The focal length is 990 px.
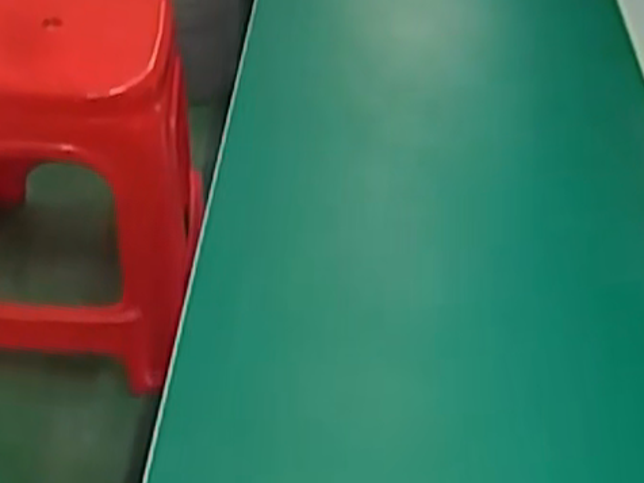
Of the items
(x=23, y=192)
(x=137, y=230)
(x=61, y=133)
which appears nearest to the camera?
(x=61, y=133)

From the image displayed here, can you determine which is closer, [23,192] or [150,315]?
[150,315]

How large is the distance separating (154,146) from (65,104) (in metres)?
0.128

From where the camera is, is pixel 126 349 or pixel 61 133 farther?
pixel 126 349

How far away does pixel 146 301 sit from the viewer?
1.313 m

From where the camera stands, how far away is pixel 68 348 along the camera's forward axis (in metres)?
1.325

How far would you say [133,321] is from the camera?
4.335ft

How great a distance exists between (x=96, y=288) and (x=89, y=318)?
0.193 meters

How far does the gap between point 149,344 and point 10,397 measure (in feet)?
0.669

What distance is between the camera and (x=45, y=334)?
4.295ft

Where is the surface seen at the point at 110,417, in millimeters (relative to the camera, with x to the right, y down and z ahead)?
(-273, 225, 1261)

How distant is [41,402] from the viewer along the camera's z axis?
130.9cm

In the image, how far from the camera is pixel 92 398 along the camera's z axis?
4.232 feet

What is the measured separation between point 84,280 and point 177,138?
31.5 centimetres

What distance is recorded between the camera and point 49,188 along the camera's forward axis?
5.230ft

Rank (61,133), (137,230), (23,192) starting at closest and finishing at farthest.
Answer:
1. (61,133)
2. (137,230)
3. (23,192)

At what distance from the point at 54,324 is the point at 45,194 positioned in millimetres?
377

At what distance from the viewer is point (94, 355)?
132.9cm

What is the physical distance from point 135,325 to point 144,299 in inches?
1.55

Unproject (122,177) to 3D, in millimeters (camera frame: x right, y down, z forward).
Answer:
(-246, -78, 1192)

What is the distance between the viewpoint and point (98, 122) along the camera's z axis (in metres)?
1.127

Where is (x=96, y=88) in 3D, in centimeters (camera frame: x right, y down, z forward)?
(-26.2, -17.7, 112.0)
